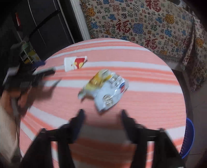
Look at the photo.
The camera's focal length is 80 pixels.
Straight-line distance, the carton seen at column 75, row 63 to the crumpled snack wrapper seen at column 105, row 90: 15.1 cm.
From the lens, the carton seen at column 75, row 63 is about 21.7 cm away.
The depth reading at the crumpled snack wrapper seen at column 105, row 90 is 11.8 cm.
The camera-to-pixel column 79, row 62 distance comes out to 22.0 cm.
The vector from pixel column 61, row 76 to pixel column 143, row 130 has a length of 23.5 cm.
